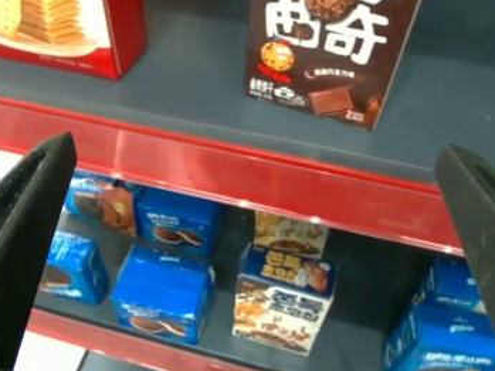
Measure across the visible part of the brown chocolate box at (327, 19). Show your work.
Real span ≈ 8.3 cm
Opposite edges: (252, 15), (410, 24)
Apparent span = sqrt((410 - 252)^2 + (24 - 15)^2) = 158 px
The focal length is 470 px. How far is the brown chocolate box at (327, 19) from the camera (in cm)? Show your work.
Distance = focal length * real span / apparent span = 470 * 8.3 / 158 = 24.7 cm
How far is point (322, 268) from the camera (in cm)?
49.3
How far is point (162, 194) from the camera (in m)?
0.634
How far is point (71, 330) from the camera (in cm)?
61.3
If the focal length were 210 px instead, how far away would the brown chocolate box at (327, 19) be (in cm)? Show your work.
Distance = focal length * real span / apparent span = 210 * 8.3 / 158 = 11.0 cm
